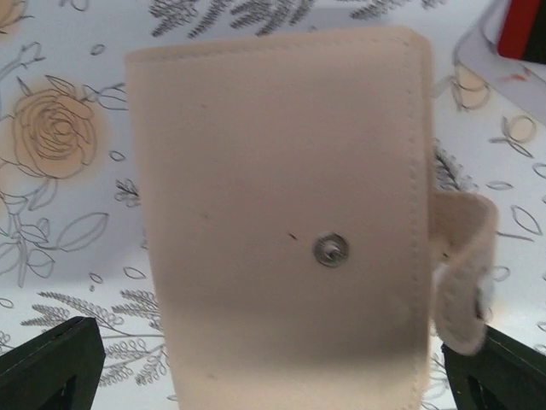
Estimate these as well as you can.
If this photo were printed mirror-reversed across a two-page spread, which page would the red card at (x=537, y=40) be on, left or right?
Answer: Left.
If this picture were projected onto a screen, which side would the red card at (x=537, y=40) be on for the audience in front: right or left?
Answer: Right.
